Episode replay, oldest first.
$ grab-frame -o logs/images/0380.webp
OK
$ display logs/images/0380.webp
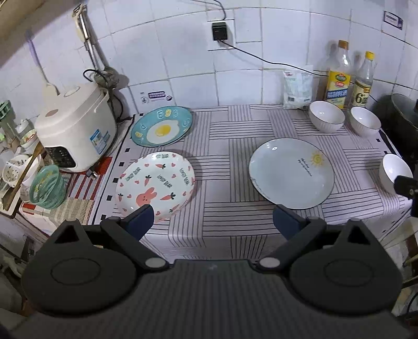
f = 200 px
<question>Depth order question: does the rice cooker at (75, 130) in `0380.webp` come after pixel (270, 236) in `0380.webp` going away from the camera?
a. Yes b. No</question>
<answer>a</answer>
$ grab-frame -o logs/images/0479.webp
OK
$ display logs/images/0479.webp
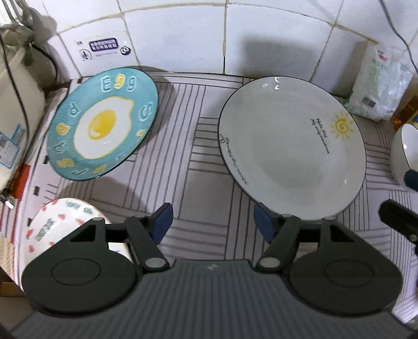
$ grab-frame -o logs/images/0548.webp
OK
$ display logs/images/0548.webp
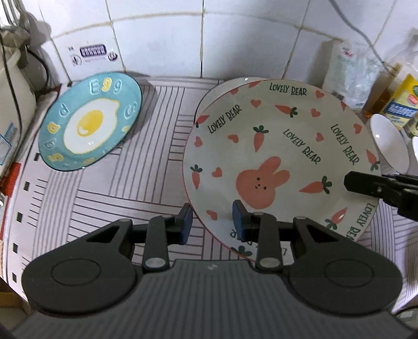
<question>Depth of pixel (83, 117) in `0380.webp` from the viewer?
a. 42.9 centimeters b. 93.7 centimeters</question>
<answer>a</answer>
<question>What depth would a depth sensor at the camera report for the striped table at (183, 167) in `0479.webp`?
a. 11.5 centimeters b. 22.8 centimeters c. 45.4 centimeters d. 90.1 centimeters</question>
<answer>b</answer>
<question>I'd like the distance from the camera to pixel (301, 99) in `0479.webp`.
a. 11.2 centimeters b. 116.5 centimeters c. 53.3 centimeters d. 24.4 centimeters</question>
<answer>d</answer>
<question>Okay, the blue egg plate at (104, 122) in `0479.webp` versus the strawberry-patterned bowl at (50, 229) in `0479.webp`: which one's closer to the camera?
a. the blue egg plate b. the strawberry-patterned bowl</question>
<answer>b</answer>
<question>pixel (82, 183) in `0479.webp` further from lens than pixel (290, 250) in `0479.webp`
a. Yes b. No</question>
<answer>a</answer>
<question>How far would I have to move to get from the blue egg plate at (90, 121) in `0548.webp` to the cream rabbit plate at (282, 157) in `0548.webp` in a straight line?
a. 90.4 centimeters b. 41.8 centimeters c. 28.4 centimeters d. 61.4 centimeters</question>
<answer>c</answer>
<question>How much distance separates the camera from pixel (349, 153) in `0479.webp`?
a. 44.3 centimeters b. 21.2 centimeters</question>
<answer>b</answer>
